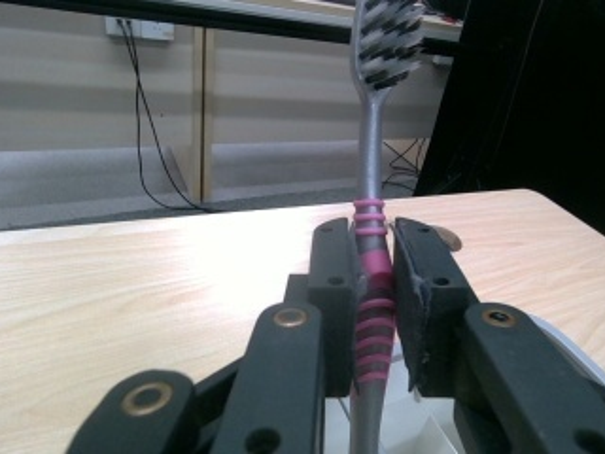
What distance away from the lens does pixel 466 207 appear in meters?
0.522

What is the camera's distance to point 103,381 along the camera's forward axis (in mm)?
262

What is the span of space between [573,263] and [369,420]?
18.30 inches

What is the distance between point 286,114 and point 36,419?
1392 mm

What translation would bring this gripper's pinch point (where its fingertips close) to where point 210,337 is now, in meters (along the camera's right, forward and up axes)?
(-0.083, 0.187, -0.072)

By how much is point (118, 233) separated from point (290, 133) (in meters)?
1.264

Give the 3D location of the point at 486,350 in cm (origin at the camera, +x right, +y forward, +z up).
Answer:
(2.8, 6.1, -1.9)

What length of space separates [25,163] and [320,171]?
1099mm

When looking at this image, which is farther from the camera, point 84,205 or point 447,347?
point 84,205

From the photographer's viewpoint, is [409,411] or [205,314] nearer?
[409,411]

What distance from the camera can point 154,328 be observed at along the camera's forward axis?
0.984 feet

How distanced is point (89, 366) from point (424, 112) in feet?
5.840

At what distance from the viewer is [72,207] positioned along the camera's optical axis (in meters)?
1.491

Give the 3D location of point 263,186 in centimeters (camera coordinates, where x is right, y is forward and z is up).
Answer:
(-16.3, 178.3, 17.4)

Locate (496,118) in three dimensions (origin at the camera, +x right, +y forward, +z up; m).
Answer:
(0.684, 1.397, 0.384)

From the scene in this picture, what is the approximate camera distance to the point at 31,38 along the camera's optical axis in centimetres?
110.1

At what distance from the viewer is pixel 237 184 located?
1726 mm

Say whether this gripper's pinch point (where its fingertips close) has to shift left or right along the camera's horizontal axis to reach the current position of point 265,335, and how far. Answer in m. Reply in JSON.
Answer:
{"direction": "left", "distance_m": 0.024}

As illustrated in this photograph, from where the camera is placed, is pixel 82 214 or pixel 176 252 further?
pixel 82 214

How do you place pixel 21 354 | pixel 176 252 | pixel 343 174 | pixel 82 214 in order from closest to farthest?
pixel 21 354, pixel 176 252, pixel 82 214, pixel 343 174

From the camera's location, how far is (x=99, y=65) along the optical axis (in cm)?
119.3

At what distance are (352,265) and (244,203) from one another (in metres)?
1.592

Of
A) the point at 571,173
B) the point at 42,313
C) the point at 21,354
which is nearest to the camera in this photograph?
the point at 21,354

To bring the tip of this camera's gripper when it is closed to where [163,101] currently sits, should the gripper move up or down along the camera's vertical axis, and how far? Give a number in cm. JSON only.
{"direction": "up", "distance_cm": 40.2}

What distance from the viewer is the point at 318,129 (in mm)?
1622

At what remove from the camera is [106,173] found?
1.489 metres

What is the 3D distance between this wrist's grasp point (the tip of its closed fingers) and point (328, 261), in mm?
29
